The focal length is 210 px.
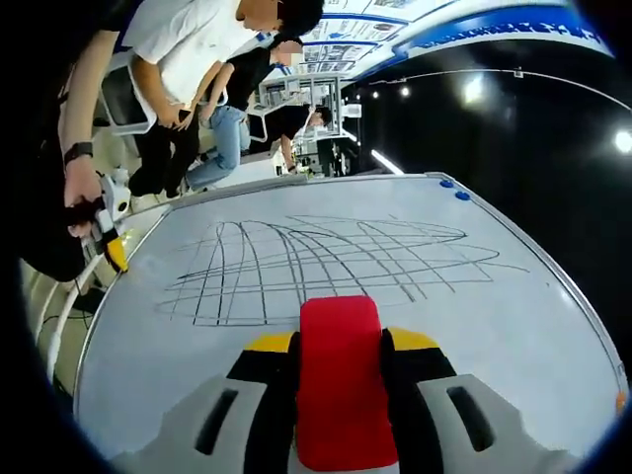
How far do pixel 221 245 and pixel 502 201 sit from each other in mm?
2207

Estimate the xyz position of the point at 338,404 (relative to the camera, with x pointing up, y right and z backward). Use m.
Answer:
(-0.087, 0.002, -0.085)

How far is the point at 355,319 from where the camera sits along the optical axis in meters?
0.12

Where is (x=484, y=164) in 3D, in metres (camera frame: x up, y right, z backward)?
(0.771, 1.545, -1.642)

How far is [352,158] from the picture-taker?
483.2cm

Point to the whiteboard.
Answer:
[513,316]

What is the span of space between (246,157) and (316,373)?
7.010ft

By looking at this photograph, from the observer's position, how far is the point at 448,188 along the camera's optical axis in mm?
330

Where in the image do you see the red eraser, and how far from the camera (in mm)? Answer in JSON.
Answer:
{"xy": [339, 380], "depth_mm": 95}

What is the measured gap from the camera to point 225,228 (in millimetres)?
258

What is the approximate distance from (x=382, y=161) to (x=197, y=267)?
12.769 feet

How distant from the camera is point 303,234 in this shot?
0.23m

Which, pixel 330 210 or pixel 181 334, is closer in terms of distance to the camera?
pixel 181 334

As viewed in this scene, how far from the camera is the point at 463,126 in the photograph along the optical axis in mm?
1777

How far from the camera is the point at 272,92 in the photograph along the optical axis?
338.6cm

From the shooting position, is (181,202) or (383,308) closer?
(383,308)

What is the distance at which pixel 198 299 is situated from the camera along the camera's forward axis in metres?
0.16

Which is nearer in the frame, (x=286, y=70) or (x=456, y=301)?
(x=456, y=301)

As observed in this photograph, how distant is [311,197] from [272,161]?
5.151ft
